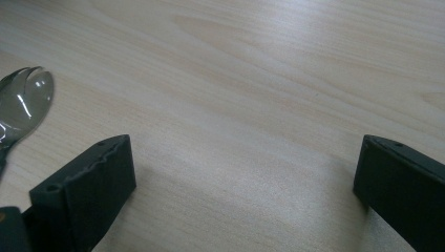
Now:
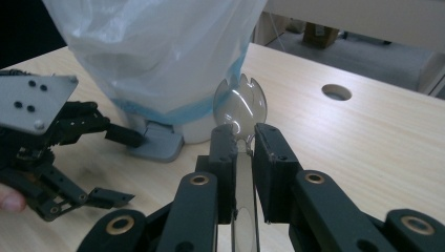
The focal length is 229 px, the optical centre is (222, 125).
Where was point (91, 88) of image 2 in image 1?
out of view
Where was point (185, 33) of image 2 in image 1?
out of view
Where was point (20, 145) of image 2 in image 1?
out of view
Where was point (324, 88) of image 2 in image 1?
out of view
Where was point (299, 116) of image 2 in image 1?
out of view
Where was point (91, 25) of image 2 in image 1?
out of view
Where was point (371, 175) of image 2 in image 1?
out of view
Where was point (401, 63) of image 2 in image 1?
out of view
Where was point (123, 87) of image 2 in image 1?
out of view
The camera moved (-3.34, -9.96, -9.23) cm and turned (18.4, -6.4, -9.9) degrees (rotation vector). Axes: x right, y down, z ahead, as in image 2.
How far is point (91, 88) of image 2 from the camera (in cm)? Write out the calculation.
Same point in image 1: out of view, so can't triangulate
Depth by eye: about 39.5 cm
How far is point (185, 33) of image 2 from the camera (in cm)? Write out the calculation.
Same point in image 1: out of view, so can't triangulate
Depth by eye: about 17.9 cm
